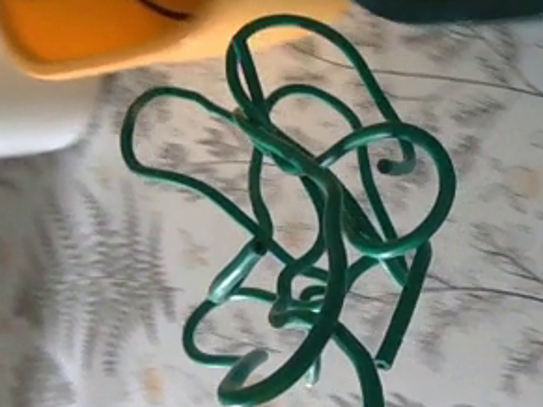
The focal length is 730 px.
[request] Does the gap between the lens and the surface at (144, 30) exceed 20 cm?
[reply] yes
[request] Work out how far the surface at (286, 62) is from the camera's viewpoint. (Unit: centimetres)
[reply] ~27.0 cm
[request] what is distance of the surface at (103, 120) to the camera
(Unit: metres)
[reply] ~0.361 m
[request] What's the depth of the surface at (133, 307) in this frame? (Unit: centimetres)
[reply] ~35.4 cm
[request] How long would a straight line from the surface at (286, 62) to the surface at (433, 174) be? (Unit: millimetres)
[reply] ~76 mm
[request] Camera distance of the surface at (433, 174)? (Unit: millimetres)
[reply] ~226 mm
